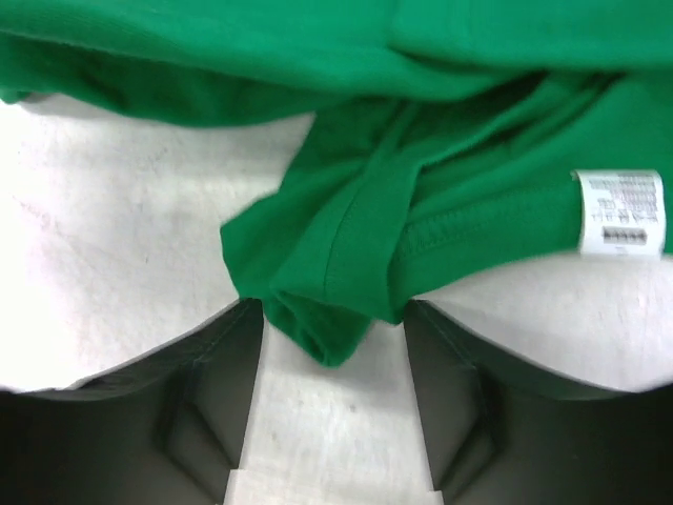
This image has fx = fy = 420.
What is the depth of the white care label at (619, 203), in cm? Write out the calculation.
True size ≈ 3.0 cm
Opposite edges: (619, 170), (619, 257)
Size in pixels = 257 - 170 = 87 px
Distance = focal length * true size / size in pixels = 420 * 3.0 / 87 = 14.5 cm
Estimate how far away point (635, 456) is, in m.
0.040
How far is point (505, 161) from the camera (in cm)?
14.3
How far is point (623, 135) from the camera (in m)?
0.142
